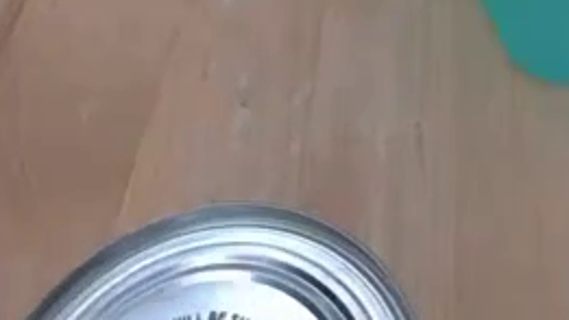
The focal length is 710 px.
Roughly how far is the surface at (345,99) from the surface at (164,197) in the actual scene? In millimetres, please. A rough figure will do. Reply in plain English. It comes to 66 mm.
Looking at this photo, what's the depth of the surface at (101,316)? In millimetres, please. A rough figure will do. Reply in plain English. Approximately 141 mm.
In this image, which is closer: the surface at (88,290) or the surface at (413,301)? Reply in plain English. The surface at (88,290), I think.
